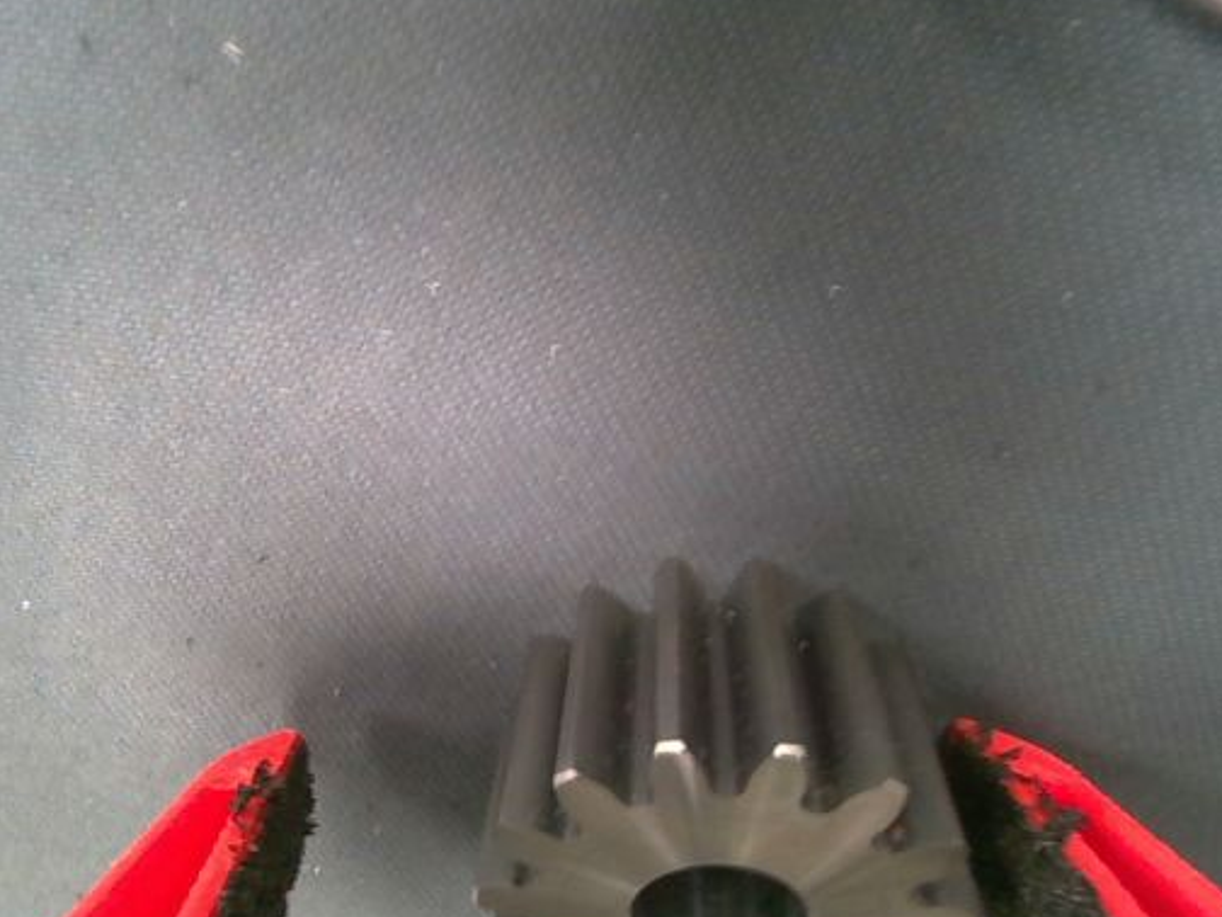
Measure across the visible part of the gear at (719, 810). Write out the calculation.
Real size ~ 3.7 cm
Edges: (493, 810), (951, 810)
Size in pixels = 951 - 493 = 458 px
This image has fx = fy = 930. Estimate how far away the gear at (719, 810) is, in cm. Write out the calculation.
Distance = focal length * real size / size in pixels = 930 * 3.7 / 458 = 7.5 cm
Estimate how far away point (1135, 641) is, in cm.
8.7
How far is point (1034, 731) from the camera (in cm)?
9.4
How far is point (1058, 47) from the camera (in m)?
0.06
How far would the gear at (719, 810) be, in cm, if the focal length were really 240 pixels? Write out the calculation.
Distance = focal length * real size / size in pixels = 240 * 3.7 / 458 = 1.9 cm
